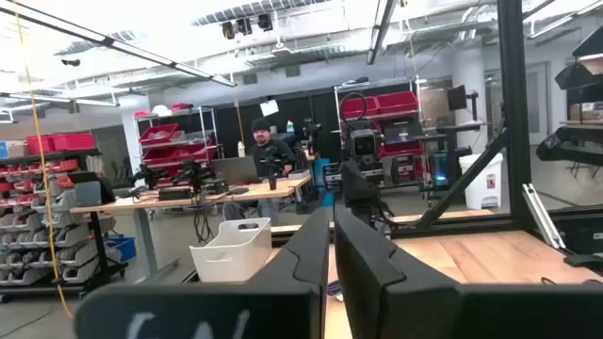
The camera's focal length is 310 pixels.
<question>What depth would a depth sensor at the camera report for the spot at pixel (205, 254)?</question>
<answer>Estimated at 0.62 meters.</answer>
<question>How much distance separates the camera from the spot at pixel (464, 240)?</question>
<answer>The depth is 0.68 meters.</answer>
<question>Distance between the spot at pixel (205, 254) and the spot at pixel (464, 240) please</question>
<answer>Close to 0.56 meters.</answer>
<question>The spot at pixel (180, 86) vs the spot at pixel (68, 209): is the first one nearer the camera? Write 1 for yes and 0 for no.</question>
<answer>0</answer>
<question>What is the true 3D distance from the spot at pixel (68, 209) to the spot at pixel (180, 86)?</question>
<answer>2.94 meters or so.</answer>
<question>From the spot at pixel (98, 269), how far is the spot at pixel (308, 266)?</question>
<answer>roughly 3.28 meters</answer>
<question>which one closer to camera, the spot at pixel (308, 266) or the spot at pixel (230, 64)?</question>
<answer>The spot at pixel (308, 266).</answer>
